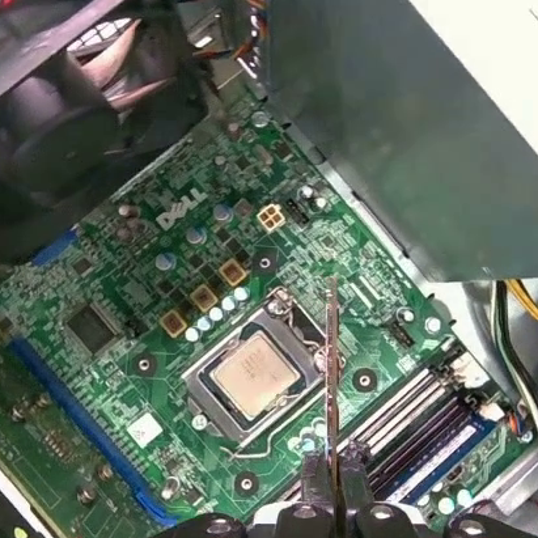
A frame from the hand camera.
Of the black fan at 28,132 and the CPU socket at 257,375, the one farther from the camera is the CPU socket.
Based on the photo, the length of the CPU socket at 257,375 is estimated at 0.066 m.
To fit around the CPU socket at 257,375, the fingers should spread 0.045 m.
